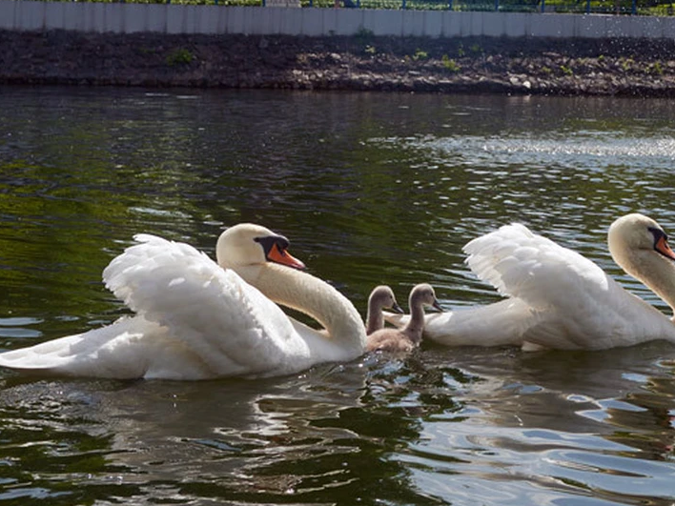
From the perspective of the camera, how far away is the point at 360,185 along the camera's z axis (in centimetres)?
1825

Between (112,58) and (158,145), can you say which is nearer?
(158,145)

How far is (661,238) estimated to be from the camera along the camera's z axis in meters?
9.79

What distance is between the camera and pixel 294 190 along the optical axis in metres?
17.6

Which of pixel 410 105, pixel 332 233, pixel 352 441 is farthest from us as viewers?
pixel 410 105

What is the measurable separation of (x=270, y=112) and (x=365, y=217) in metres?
15.4

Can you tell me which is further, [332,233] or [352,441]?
[332,233]

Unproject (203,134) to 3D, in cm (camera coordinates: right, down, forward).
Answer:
(-239, -211, 2486)

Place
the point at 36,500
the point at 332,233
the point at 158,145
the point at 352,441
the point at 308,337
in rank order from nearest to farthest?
1. the point at 36,500
2. the point at 352,441
3. the point at 308,337
4. the point at 332,233
5. the point at 158,145

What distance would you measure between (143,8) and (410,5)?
26.4 ft

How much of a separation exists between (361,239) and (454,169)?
23.4 feet

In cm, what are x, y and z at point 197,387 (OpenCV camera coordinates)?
(-79, 76, 792)

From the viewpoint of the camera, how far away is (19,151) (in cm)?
2112

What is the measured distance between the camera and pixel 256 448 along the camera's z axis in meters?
6.73

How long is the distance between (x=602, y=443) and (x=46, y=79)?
32372 millimetres

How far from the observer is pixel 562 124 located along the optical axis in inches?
1153

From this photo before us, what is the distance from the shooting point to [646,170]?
68.2 feet

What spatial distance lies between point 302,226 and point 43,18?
26467 mm

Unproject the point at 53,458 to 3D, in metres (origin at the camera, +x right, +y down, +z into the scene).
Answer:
(-1.31, 0.95, 6.44)

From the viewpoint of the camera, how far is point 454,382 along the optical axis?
27.1 ft

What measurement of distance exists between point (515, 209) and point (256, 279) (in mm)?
7689

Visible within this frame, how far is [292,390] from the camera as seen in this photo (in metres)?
7.98

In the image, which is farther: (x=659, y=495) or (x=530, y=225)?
(x=530, y=225)
